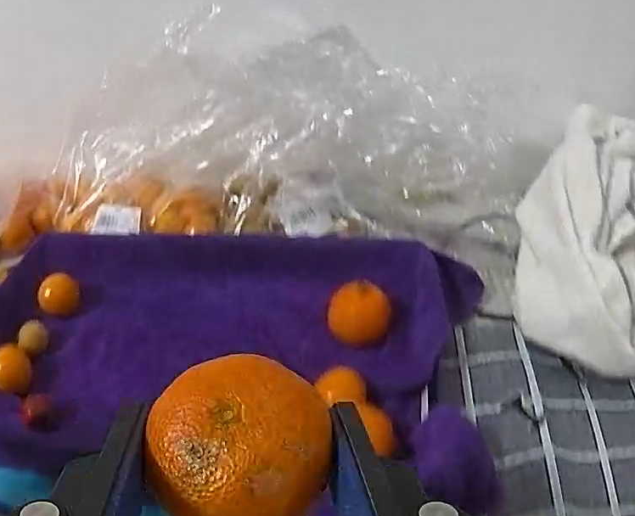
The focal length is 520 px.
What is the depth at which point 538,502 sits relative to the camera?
0.790ft

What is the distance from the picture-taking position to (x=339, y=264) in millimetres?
394

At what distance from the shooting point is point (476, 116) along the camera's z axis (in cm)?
42.5

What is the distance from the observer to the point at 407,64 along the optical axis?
1.576ft

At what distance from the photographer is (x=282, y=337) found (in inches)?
14.11

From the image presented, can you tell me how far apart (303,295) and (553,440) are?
0.207 meters

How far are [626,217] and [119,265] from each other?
0.397 meters

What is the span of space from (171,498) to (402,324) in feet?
0.894

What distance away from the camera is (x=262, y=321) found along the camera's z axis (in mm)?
372

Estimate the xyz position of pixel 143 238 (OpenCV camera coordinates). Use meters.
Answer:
(-0.142, -0.016, 0.413)

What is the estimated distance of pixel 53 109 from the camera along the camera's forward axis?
0.511m

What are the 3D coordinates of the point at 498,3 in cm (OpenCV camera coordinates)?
(18.0, -24.1, 43.9)

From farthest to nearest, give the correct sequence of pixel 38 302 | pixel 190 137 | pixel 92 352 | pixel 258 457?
1. pixel 190 137
2. pixel 38 302
3. pixel 92 352
4. pixel 258 457

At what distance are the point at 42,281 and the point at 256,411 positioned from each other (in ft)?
1.116

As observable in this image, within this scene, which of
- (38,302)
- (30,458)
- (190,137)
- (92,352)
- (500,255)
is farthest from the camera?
(190,137)

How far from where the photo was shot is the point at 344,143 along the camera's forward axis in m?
0.449

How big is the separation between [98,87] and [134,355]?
1.008 ft

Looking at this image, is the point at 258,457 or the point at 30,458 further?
the point at 30,458

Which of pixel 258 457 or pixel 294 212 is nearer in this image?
pixel 258 457

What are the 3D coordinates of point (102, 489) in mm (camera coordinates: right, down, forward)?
(-36, 39, 77)

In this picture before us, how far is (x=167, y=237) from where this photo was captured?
0.411 m

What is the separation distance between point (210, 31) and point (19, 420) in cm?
37.1
